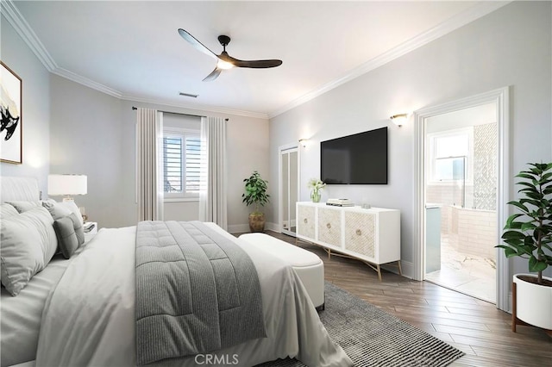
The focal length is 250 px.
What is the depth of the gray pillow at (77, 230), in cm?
207.2
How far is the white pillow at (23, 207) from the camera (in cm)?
188.5
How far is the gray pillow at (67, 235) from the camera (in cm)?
178.1
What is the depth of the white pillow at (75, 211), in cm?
258.6
